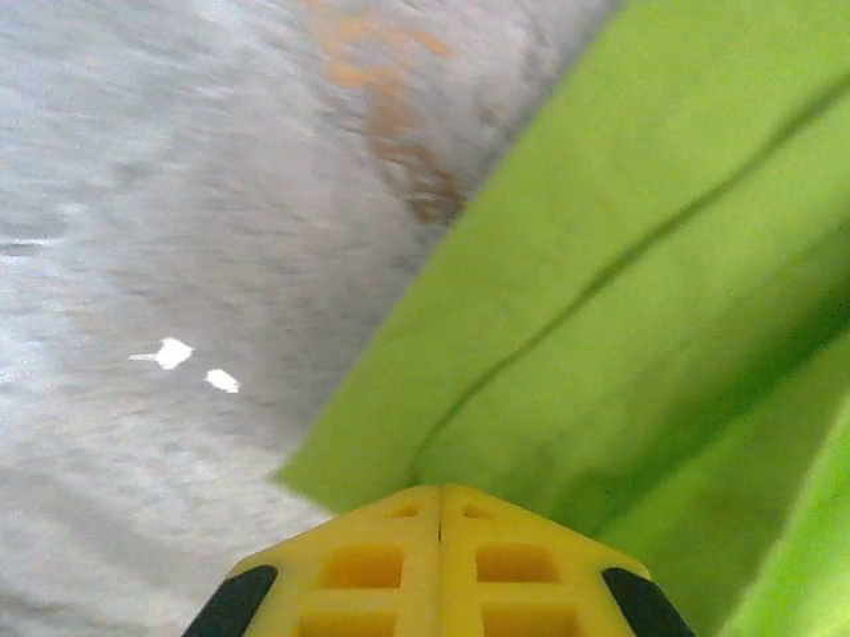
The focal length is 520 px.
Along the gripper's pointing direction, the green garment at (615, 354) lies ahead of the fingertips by 1.9 centimeters.
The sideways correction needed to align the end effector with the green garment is 3.4 centimeters to the right.
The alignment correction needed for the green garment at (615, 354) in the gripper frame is 3.4 centimeters to the right and 2.2 centimeters up.
